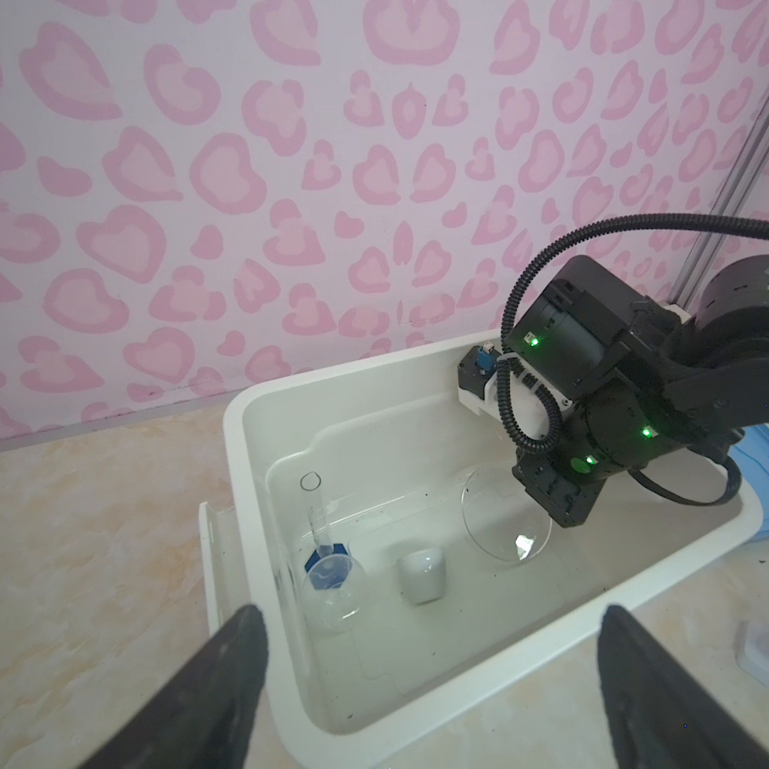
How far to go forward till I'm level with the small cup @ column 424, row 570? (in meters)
0.232 meters
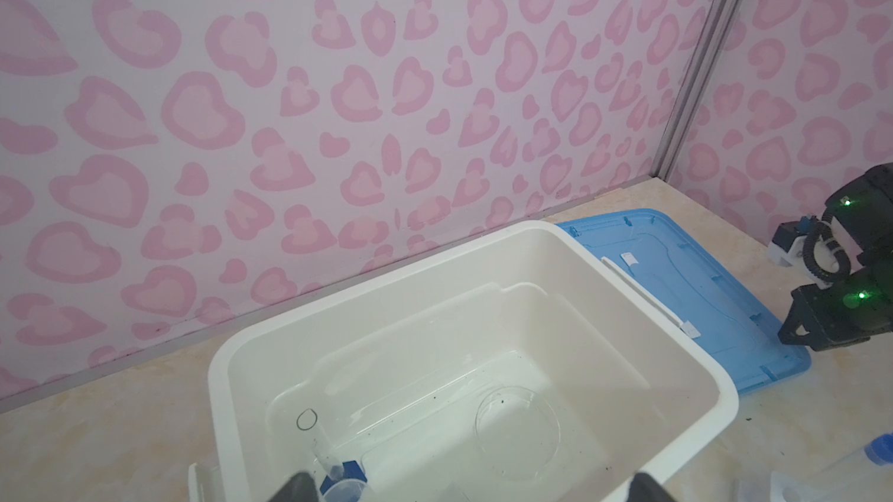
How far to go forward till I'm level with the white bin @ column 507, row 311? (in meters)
0.327 meters
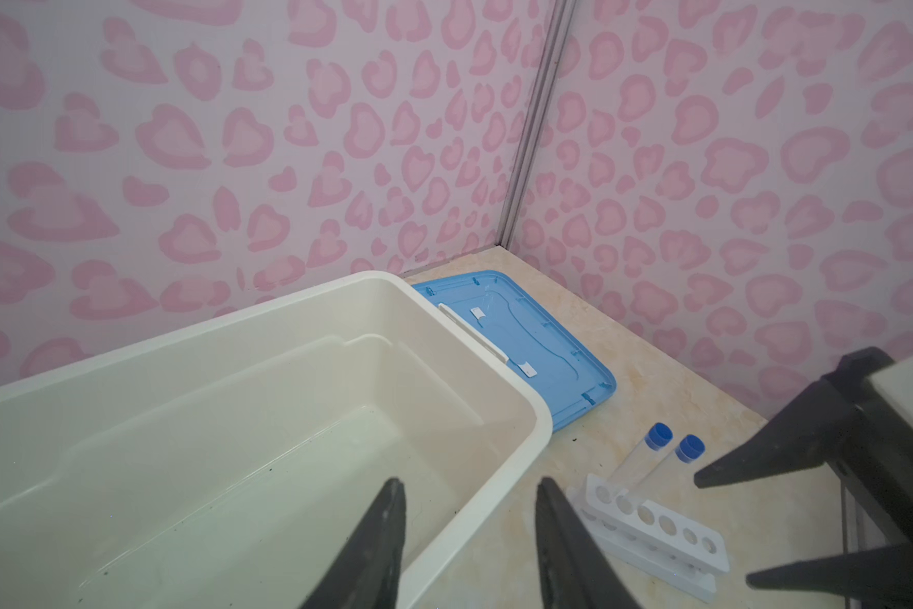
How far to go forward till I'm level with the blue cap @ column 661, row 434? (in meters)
0.148 meters
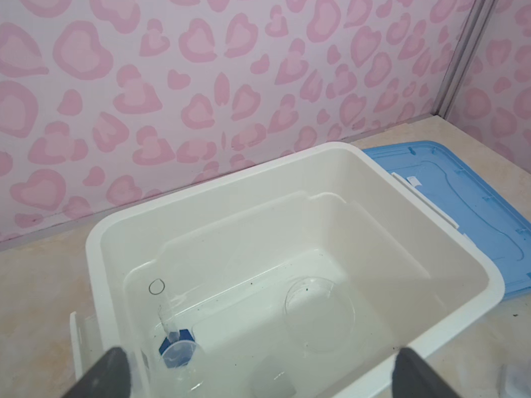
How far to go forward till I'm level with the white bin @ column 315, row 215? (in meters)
0.341 meters
